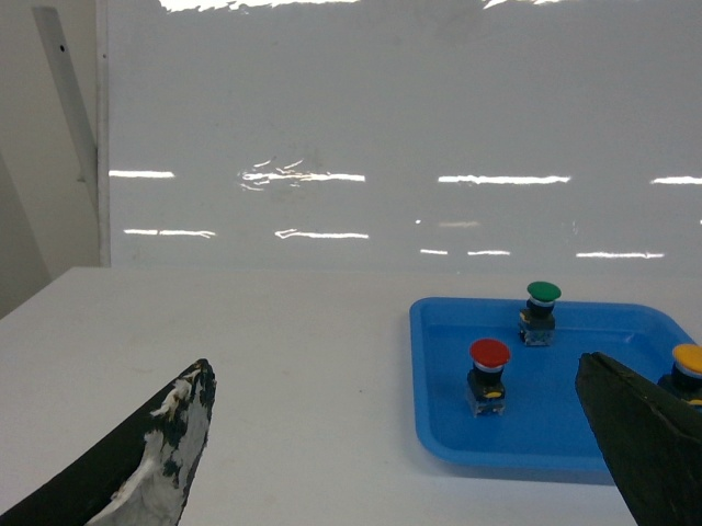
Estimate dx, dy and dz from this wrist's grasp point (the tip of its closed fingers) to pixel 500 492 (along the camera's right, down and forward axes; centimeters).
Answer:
(11.5, 16.9, 28.2)

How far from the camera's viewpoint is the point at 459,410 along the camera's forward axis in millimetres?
460

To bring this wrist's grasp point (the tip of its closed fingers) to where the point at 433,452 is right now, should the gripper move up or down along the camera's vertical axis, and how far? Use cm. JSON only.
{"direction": "down", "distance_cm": 13.3}

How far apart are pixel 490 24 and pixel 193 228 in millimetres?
585

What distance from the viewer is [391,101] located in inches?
27.72

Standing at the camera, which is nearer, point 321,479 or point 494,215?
point 321,479

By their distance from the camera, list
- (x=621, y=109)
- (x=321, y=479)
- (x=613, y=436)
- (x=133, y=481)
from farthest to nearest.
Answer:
(x=621, y=109) > (x=321, y=479) > (x=613, y=436) > (x=133, y=481)

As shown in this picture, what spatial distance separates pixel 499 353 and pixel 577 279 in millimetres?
359

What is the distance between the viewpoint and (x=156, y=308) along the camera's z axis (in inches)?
25.50

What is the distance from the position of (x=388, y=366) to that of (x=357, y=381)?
45 mm

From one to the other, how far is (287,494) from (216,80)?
631 mm

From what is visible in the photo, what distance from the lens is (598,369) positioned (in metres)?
0.099

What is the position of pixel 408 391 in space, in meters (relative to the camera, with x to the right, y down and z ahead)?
(0.055, 0.131, 0.491)

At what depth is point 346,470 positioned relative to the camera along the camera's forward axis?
40.7cm

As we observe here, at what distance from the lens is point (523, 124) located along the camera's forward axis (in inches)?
27.50

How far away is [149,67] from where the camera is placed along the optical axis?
28.05 inches

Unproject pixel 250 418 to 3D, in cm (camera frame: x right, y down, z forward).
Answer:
(-11.5, 15.2, 46.4)

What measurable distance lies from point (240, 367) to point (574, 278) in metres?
0.534

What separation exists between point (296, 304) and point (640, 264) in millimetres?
565

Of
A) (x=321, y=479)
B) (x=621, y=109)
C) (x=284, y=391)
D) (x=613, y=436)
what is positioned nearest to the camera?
(x=613, y=436)

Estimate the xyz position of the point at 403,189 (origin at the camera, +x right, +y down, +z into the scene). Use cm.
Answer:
(7.2, -14.3, 72.5)

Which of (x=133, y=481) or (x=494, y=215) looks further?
(x=494, y=215)

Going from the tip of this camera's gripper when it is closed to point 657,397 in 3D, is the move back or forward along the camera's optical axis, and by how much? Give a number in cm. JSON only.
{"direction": "back", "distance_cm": 1.9}

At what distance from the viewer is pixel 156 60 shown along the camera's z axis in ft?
2.332

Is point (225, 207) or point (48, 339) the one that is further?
point (225, 207)

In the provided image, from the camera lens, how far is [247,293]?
683 millimetres

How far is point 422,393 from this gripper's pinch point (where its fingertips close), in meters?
0.360
